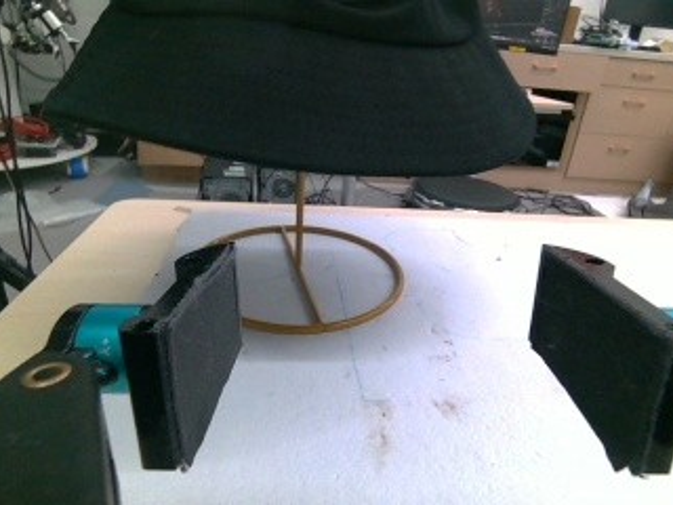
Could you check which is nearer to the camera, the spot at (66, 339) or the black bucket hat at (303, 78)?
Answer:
The spot at (66, 339) is nearer.
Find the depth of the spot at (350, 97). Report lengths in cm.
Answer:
The spot at (350, 97) sits about 18.8 cm away.
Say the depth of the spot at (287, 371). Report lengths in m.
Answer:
Close to 0.239 m.
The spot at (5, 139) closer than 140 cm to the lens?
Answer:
No.
